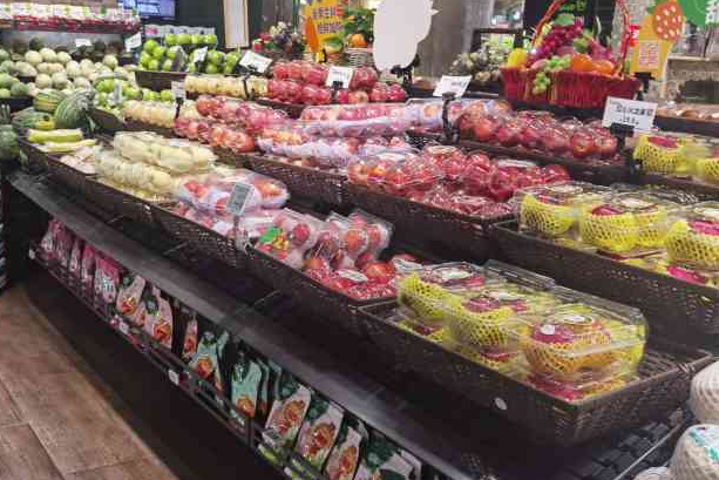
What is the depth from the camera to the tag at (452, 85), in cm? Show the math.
Edge pixels: (434, 85), (468, 86)
True span across the line of sight ≈ 11.3 cm
Apparent span = √((468 − 434)² + (86 − 85)²) = 34 px
Focal length ≈ 850 px
Depth = focal length × true span / apparent span = 850 × 11.3 / 34 = 282.5 cm
